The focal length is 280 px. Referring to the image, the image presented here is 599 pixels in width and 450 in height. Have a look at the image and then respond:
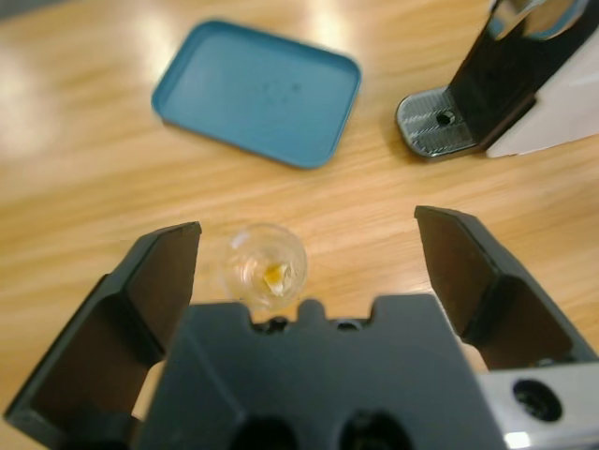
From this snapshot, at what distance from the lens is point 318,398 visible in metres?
0.043

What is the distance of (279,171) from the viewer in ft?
1.097

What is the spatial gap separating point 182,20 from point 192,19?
1.3 cm

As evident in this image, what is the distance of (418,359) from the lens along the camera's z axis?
47 millimetres

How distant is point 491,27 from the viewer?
0.712ft

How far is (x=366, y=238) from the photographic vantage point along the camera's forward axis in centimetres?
31.5

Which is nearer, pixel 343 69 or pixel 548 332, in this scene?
pixel 548 332

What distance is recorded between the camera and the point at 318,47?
362mm

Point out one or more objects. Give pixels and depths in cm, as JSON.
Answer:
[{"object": "tumbler", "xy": [266, 267], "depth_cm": 30.6}]

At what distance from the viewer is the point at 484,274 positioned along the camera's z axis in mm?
76

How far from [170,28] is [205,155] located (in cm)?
20.8

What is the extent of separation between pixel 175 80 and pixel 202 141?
10.0 cm

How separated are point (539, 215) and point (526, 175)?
0.050 m

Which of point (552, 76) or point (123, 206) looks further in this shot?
point (123, 206)

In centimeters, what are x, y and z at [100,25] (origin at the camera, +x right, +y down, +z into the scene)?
(-29.3, -31.0, 38.5)

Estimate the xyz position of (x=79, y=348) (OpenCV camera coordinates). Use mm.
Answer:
(-51, 23, 61)

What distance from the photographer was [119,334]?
7.4cm
